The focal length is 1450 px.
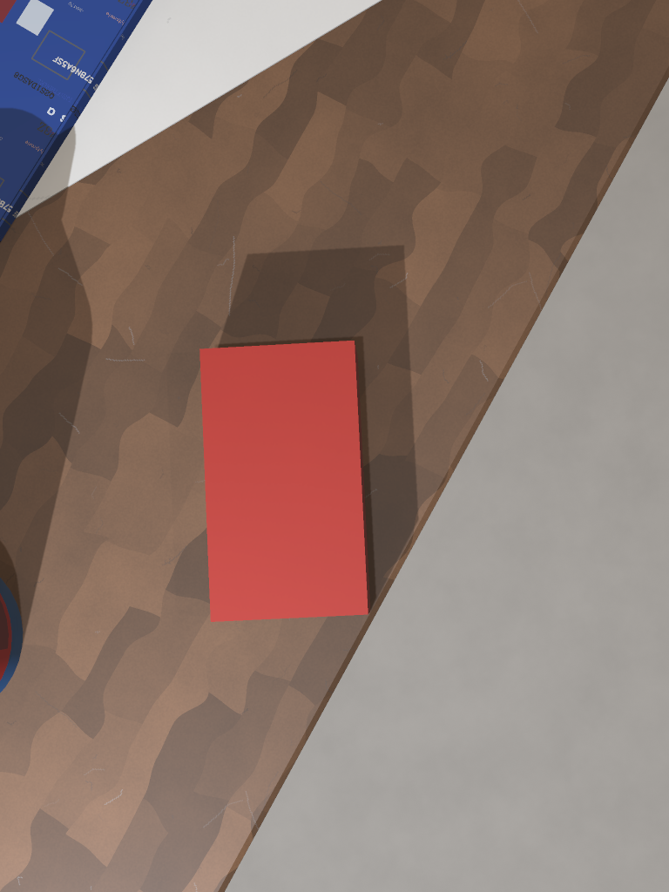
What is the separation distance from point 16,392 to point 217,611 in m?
0.115

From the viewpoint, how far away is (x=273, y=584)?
481mm

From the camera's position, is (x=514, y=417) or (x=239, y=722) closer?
(x=239, y=722)

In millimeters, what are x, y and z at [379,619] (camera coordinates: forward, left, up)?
(1428, -44, -171)

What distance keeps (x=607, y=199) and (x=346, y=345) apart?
102.6 cm

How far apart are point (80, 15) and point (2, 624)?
0.220 metres

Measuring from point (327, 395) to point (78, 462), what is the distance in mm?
99

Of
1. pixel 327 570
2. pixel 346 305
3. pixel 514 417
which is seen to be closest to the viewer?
pixel 327 570

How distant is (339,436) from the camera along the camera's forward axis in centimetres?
48.4

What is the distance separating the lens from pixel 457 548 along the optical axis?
56.31 inches

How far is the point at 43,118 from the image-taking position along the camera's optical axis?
52.3 centimetres

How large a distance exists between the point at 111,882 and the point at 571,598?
96.4cm

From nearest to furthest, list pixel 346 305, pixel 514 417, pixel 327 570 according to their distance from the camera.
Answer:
1. pixel 327 570
2. pixel 346 305
3. pixel 514 417

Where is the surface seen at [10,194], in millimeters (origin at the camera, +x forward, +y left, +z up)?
(521, 116, 90)

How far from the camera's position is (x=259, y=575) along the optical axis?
1.580ft

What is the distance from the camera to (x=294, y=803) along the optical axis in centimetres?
141.7

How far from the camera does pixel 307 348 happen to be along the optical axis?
1.599 feet

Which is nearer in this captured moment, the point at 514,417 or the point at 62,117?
the point at 62,117

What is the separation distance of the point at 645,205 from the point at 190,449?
1.028 m

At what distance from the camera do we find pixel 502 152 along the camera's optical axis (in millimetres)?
524

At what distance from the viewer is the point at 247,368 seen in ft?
1.600

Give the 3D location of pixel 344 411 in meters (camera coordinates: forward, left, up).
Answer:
(0.485, -0.003, 0.012)
